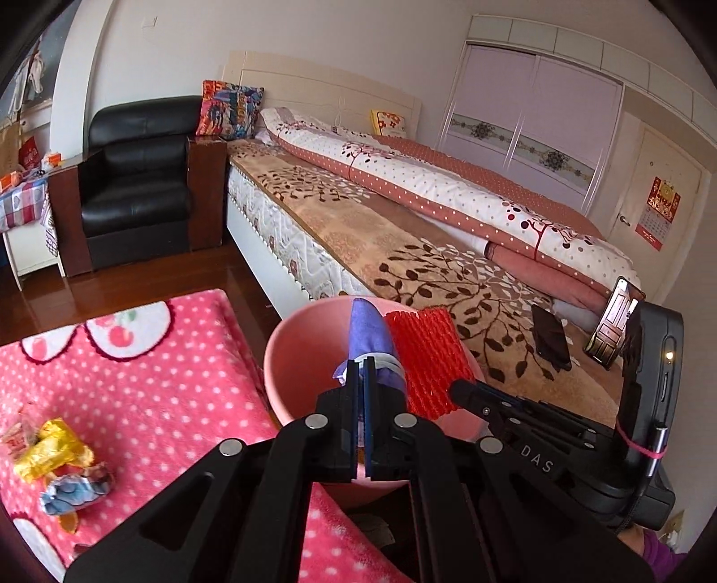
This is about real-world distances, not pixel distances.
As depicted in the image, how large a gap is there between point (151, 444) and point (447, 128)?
325.6 cm

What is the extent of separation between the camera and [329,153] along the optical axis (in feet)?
2.941

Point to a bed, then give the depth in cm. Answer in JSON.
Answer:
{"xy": [403, 233], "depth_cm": 57.5}

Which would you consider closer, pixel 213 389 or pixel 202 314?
pixel 213 389

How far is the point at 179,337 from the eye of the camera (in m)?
0.246

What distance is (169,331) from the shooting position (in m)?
0.245

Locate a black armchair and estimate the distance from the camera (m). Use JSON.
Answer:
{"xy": [135, 180], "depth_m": 0.926}

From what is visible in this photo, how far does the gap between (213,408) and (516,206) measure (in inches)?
24.18

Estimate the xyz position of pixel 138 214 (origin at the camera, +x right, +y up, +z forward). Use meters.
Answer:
(-0.957, 0.350, 0.868)

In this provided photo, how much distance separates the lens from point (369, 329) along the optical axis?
0.146 meters

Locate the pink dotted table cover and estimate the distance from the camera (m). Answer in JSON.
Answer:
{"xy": [157, 386], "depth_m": 0.198}

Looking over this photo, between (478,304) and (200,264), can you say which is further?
(200,264)

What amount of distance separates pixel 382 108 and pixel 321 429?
2.443 m

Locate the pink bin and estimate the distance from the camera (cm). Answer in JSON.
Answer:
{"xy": [287, 363], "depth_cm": 26.1}

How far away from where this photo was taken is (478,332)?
371 millimetres

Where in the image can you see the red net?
[426,354]

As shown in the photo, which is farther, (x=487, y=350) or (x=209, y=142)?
(x=209, y=142)

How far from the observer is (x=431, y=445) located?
6.8 centimetres

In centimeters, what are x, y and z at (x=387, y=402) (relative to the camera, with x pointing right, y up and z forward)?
(1.0, -3.8, 9.2)

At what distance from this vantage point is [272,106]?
1.408m

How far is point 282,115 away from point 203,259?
34.72 inches

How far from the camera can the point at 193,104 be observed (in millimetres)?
1082
